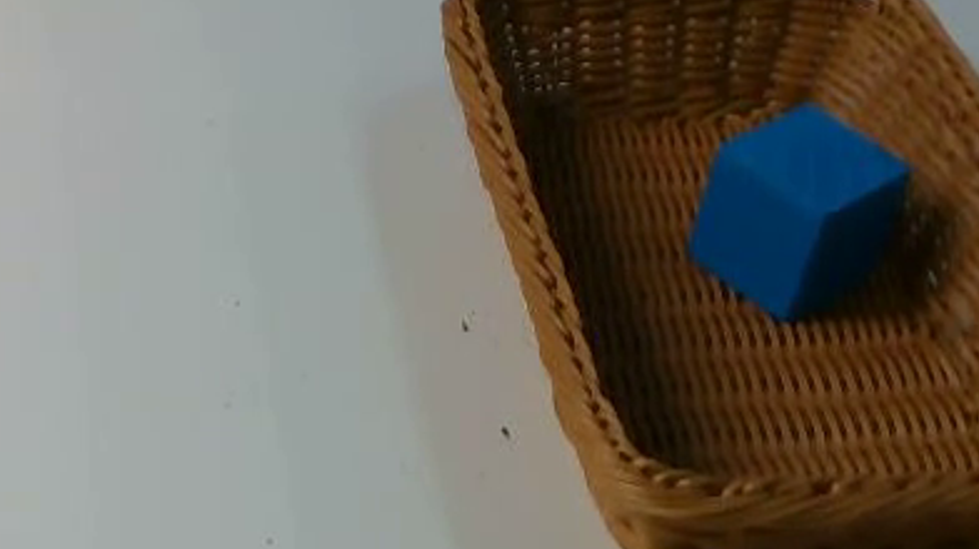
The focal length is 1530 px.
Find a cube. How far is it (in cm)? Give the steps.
Position in the image: (795, 210)
Edges: (742, 295), (847, 129)
Size in the image = √((847 − 742)² + (295 − 129)²) = 196 px
Actual size ≈ 6.7 cm
Distance from the camera = focal length × actual size ÷ size in the image = 1530 × 6.7 ÷ 196 = 52.3 cm
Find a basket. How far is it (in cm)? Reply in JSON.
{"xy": [550, 303], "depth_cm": 48.6}
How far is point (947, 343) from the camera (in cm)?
55.4
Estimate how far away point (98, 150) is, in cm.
63.7
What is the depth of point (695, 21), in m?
0.627
